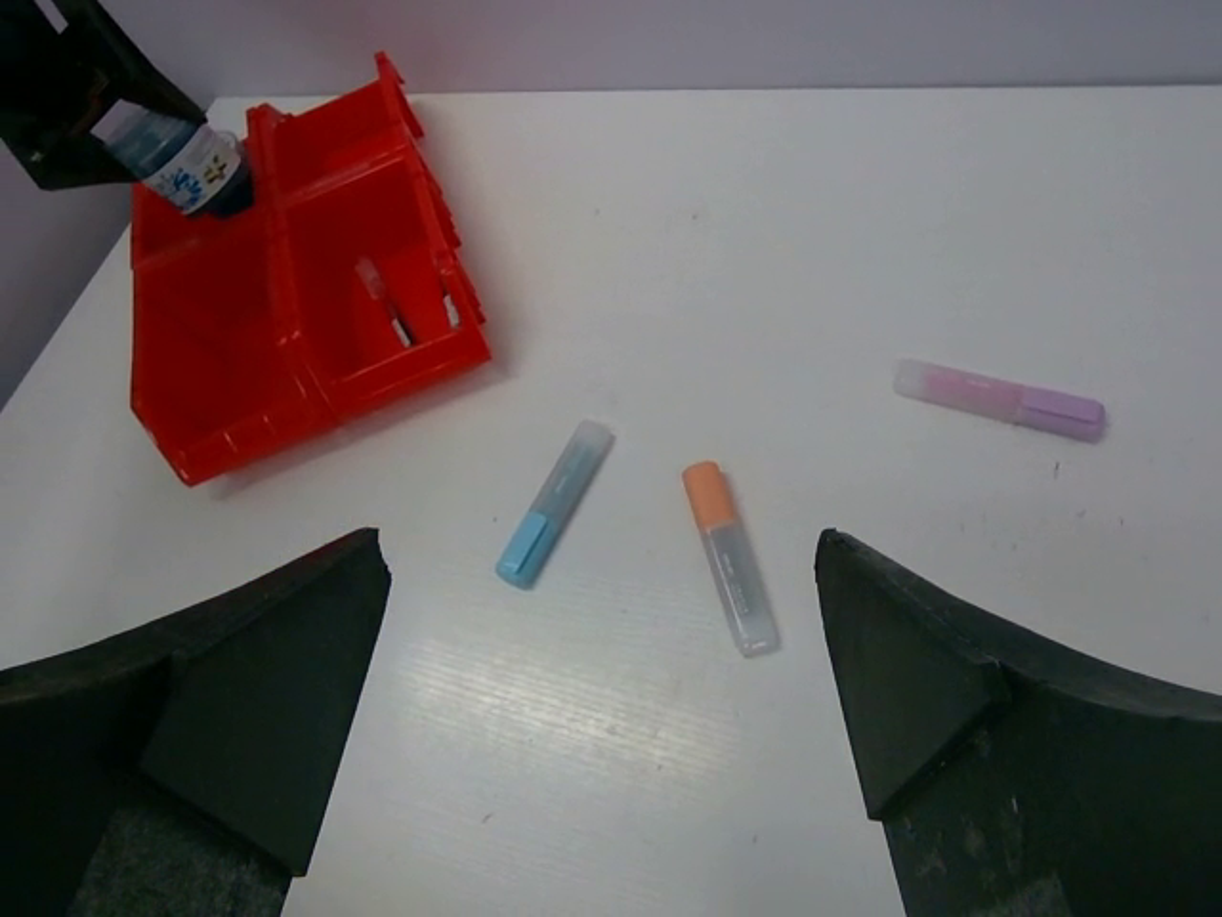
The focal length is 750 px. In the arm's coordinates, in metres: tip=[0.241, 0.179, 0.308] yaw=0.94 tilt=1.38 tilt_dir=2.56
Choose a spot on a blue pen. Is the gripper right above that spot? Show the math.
Blue pen: at (545, 520)
Going straight down, the gripper lands at: (755, 749)
Error right in the image ~ -0.118 m
Error up in the image ~ 0.135 m
Image right, in the arm's axes = (cos(yaw), sin(yaw)) = (cos(0.94), sin(0.94)) = (0.590, 0.808)
Image up, in the arm's axes = (-sin(yaw), cos(yaw)) = (-0.808, 0.590)
Move = error right * image right + error up * image up = -0.118 * (0.590, 0.808) + 0.135 * (-0.808, 0.590) = (-0.179, -0.016) m
Goal = tip + move = (0.241, 0.179) + (-0.179, -0.016) = (0.062, 0.163) m
Length of the move = sqrt((-0.179)**2 + (-0.016)**2) = 0.180 m
Lined up (within 0.02 m)? 0.180 >= 0.02, so no
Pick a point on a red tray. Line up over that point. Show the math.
Red tray: at (302, 339)
Going straight down, the gripper lands at: (755, 749)
Error right in the image ~ -0.275 m
Error up in the image ~ 0.255 m
Image right, in the arm's axes = (cos(yaw), sin(yaw)) = (cos(0.94), sin(0.94)) = (0.590, 0.808)
Image up, in the arm's axes = (-sin(yaw), cos(yaw)) = (-0.808, 0.590)
Move = error right * image right + error up * image up = -0.275 * (0.590, 0.808) + 0.255 * (-0.808, 0.590) = (-0.368, -0.072) m
Goal = tip + move = (0.241, 0.179) + (-0.368, -0.072) = (-0.127, 0.107) m
Length of the move = sqrt((-0.368)**2 + (-0.072)**2) = 0.375 m
Lined up before moving (within 0.02 m)? 0.375 >= 0.02, so no
